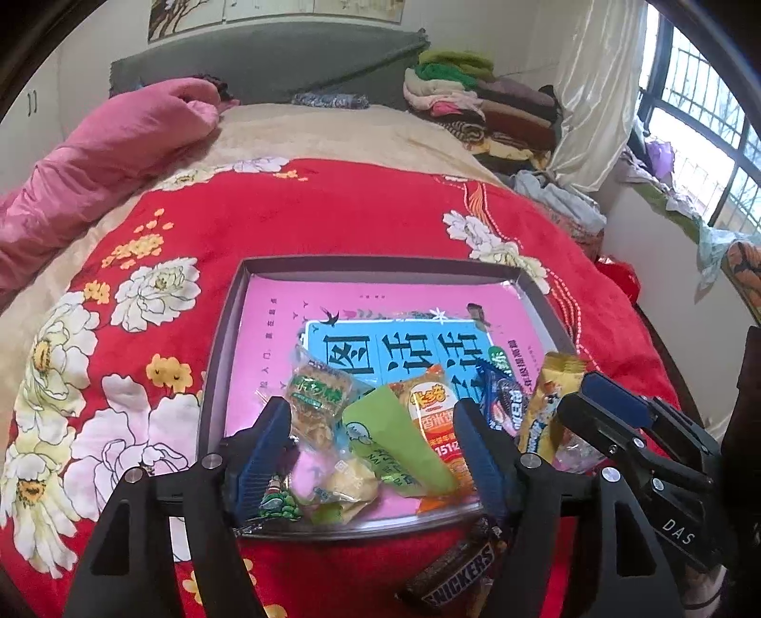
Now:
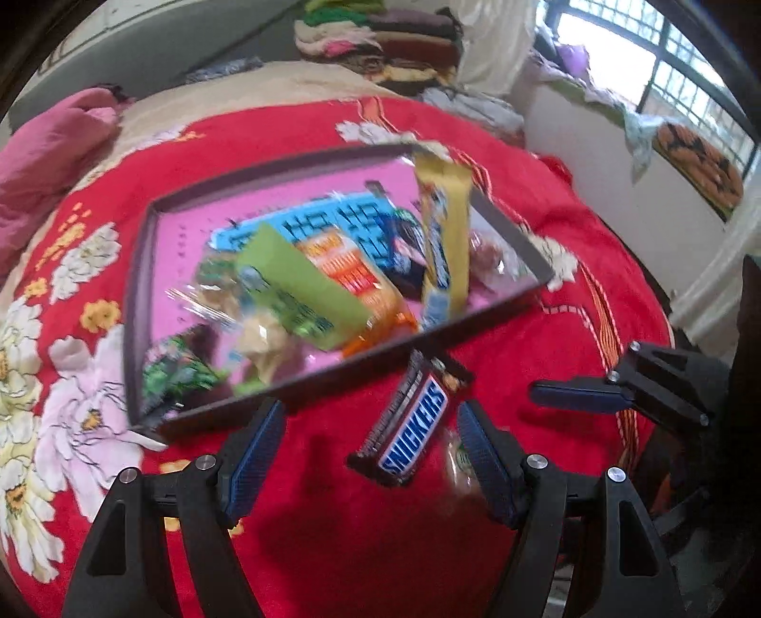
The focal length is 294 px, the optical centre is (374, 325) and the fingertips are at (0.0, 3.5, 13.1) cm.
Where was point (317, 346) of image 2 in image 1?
[397, 491]
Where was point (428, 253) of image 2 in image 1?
[524, 440]
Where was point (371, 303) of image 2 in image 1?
[458, 471]
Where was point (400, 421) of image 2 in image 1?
[451, 571]
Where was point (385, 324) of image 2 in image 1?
[464, 491]
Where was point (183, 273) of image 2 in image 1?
[268, 359]
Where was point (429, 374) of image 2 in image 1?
[487, 540]
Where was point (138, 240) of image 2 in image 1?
[225, 304]
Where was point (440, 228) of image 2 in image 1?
[544, 424]
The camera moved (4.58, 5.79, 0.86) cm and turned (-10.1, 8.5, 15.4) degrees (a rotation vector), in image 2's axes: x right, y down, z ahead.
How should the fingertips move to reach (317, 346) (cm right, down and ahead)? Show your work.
In image 1: (397, 491)
Lens distortion: too large to triangulate
Depth: about 17.1 cm
Right of the camera = (x - centre x) * depth / focal length = (317 - 374) * 17.1 / 294 = -3.3 cm
Down from the camera = (y - centre y) * depth / focal length = (346 - 325) * 17.1 / 294 = 1.2 cm
From the fingertips = (right, down, depth) - fingertips = (-3.3, 1.2, 17.1) - (0.0, 3.5, 13.1) = (-3.3, -2.3, 4.0) cm
Between the fingers? no
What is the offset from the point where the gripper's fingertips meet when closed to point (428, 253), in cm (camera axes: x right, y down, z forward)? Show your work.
In image 1: (524, 440)
Lens distortion: too large to triangulate
Depth: about 16.0 cm
Right of the camera = (x - centre x) * depth / focal length = (428 - 374) * 16.0 / 294 = 2.9 cm
Down from the camera = (y - centre y) * depth / focal length = (253 - 325) * 16.0 / 294 = -3.9 cm
From the fingertips = (right, down, depth) - fingertips = (2.9, -3.9, 16.0) - (0.0, 3.5, 13.1) = (2.9, -7.4, 2.9) cm
Between the fingers? no
